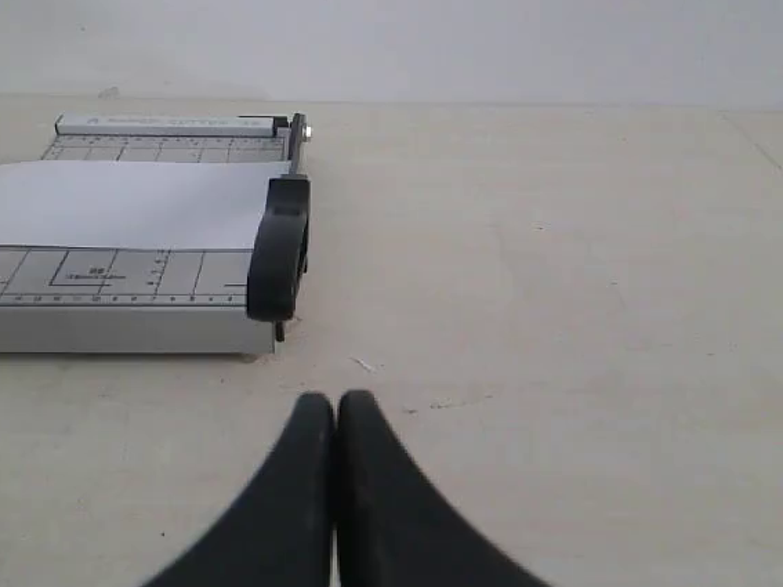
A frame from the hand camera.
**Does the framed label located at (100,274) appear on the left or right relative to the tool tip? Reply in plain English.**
left

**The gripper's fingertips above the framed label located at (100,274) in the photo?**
No.

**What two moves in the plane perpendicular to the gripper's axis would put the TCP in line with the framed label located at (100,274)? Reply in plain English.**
Shift 13.0 cm to the left and 6.9 cm down.

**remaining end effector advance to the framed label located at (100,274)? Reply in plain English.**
I'd say 25.5 cm.

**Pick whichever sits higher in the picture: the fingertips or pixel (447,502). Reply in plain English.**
The fingertips are higher in the picture.

